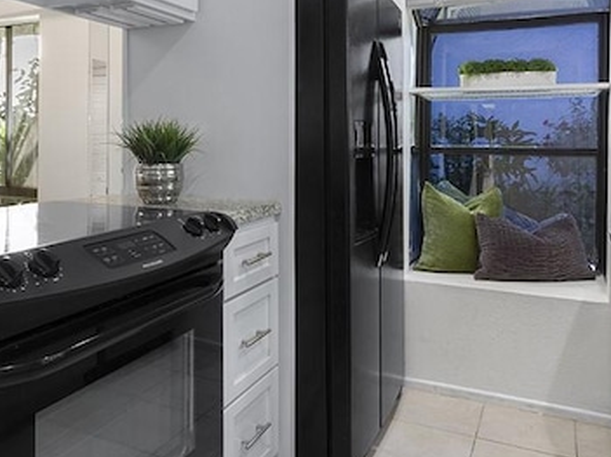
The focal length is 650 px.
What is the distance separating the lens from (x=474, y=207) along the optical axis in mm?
3191

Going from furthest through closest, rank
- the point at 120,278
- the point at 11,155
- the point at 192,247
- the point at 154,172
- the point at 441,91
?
the point at 441,91 > the point at 11,155 > the point at 154,172 > the point at 192,247 > the point at 120,278

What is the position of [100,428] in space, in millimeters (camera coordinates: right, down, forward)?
(-429, 414, 1355)

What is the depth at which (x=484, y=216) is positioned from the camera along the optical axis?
9.99 feet

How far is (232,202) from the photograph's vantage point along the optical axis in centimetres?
213

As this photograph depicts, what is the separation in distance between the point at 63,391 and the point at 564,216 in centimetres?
252

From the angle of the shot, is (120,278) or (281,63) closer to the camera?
(120,278)

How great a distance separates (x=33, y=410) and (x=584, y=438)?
2.23 m

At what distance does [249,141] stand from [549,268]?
5.07ft

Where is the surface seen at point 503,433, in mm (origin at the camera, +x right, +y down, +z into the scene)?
(755, 783, 2692)

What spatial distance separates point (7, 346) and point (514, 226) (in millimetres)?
2424

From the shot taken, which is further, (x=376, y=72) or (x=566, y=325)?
(x=566, y=325)

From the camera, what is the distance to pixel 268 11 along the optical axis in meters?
2.10

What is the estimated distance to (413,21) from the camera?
10.5 feet

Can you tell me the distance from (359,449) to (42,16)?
2.07 metres

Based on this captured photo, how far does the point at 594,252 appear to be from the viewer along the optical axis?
311 centimetres

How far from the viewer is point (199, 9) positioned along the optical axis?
2.22 m

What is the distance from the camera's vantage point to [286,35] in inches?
82.1

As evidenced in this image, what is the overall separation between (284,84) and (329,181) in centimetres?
36

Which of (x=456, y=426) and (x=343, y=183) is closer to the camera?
(x=343, y=183)

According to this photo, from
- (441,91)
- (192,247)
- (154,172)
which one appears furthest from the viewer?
(441,91)

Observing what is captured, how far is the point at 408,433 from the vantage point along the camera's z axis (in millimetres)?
2653

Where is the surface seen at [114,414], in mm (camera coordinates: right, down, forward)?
(-413, 397, 1397)
